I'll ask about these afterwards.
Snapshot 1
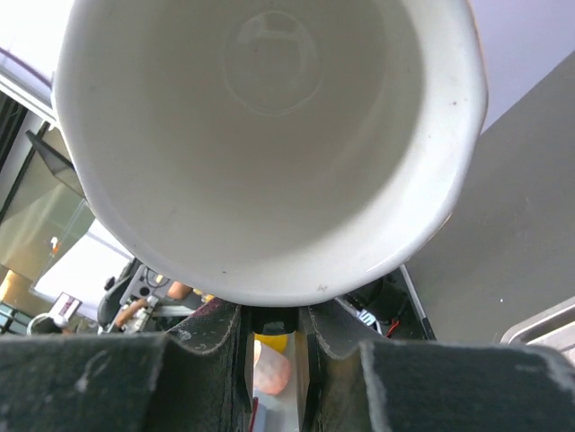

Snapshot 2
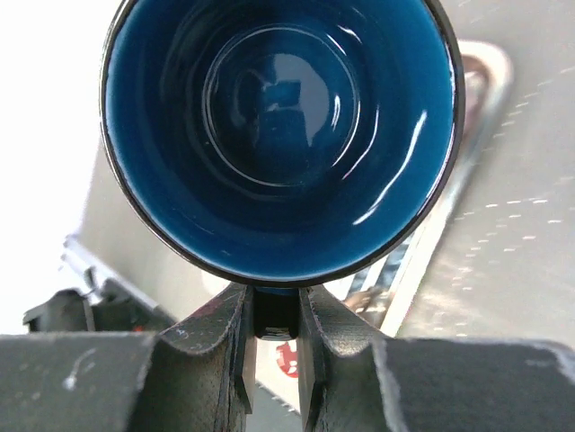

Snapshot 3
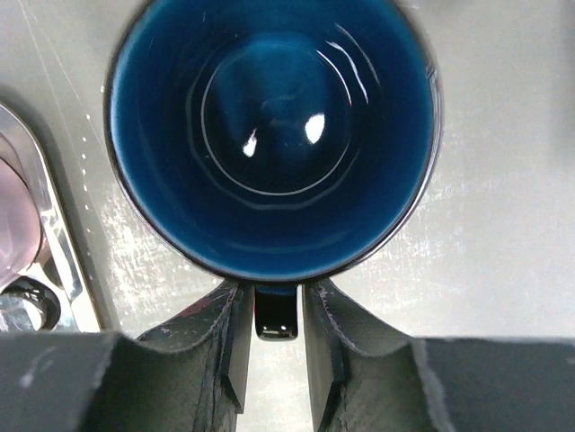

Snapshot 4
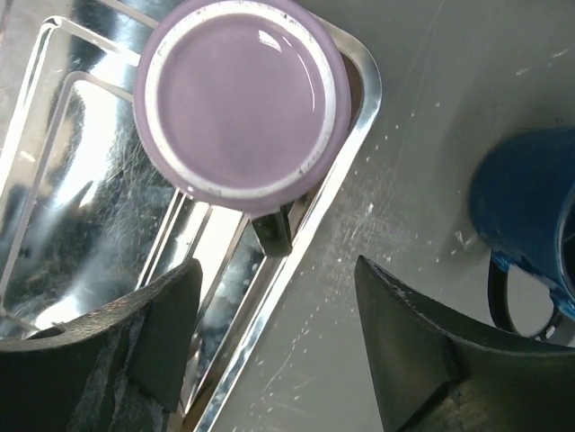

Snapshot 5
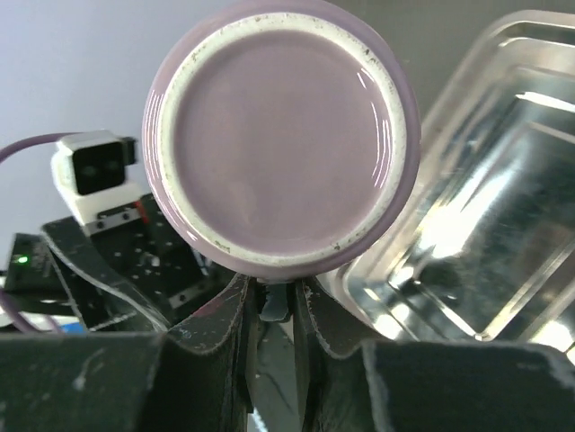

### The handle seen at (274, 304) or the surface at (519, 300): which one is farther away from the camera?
the surface at (519, 300)

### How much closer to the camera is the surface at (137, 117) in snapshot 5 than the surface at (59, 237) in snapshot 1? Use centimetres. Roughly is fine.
280 centimetres

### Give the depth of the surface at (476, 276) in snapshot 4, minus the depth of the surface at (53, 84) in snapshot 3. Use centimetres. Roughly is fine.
7 centimetres

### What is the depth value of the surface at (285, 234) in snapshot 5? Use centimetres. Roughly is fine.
10 centimetres

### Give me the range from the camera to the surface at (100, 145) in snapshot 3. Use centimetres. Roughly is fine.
18 centimetres

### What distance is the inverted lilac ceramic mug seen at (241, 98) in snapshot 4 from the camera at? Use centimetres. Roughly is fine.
13 centimetres

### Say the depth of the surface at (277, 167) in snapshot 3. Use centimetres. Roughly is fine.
16 centimetres

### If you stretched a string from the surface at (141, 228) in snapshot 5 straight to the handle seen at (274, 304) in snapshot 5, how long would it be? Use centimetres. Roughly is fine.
19 centimetres

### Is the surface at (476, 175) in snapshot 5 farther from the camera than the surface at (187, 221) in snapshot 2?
yes

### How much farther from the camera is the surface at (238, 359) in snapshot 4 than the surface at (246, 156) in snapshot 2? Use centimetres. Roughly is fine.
9 centimetres

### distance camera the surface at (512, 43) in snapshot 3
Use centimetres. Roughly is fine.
16 centimetres

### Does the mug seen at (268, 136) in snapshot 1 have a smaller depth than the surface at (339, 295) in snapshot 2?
yes

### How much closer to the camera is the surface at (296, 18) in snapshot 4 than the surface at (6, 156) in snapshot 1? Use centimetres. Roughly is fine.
324 centimetres

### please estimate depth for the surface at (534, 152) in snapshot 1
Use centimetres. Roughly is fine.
56 centimetres

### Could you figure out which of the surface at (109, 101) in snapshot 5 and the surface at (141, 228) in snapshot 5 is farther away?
the surface at (109, 101) in snapshot 5

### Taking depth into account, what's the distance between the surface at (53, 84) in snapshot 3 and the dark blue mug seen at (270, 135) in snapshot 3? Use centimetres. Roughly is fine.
11 centimetres

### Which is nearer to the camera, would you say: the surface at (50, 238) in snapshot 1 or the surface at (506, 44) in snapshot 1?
the surface at (506, 44) in snapshot 1

